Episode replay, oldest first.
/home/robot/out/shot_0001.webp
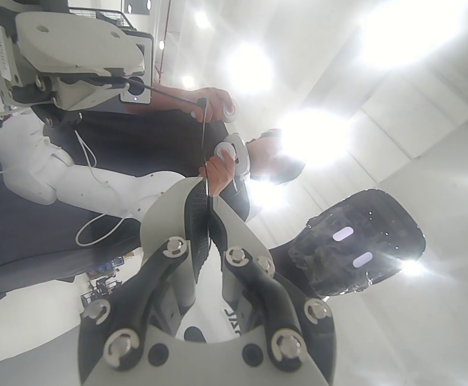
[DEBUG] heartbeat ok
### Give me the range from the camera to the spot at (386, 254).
approximately 0.38 metres

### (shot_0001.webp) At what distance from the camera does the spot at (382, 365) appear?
approximately 3.53 metres

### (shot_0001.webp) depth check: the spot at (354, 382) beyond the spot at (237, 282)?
yes

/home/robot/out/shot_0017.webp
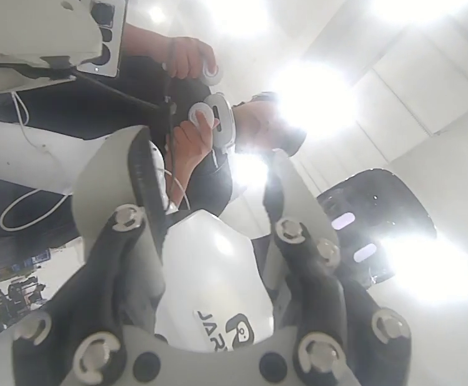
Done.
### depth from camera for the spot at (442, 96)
approximately 4.57 metres

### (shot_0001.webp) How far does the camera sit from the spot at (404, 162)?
approximately 4.80 metres

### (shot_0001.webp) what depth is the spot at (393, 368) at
approximately 3.42 metres

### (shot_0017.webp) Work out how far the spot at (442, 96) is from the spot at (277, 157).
approximately 5.68 metres

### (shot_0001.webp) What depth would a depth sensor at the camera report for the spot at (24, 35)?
approximately 0.08 metres

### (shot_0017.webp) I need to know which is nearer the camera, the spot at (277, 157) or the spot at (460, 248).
the spot at (277, 157)

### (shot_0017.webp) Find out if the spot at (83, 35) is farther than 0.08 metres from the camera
yes

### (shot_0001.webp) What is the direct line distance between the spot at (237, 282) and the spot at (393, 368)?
approximately 4.99 metres

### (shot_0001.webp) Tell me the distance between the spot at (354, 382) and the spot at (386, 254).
approximately 4.81 metres

